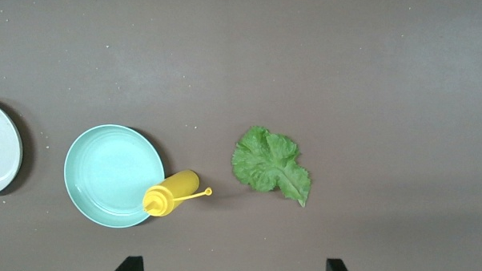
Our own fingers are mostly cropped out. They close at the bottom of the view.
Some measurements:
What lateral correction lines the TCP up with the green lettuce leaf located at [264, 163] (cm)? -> About 2.6 cm right, I think.
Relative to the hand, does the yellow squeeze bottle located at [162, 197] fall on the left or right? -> It's left for the yellow squeeze bottle located at [162, 197].
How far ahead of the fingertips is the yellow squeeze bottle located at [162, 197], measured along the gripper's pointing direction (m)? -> Still 0.279 m.
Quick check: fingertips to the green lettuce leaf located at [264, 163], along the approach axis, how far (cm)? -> Still 40.4 cm.
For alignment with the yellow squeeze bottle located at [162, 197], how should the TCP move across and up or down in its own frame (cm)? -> To line the gripper up with the yellow squeeze bottle located at [162, 197] in its own frame, it should move 12.3 cm left and 3.7 cm down.
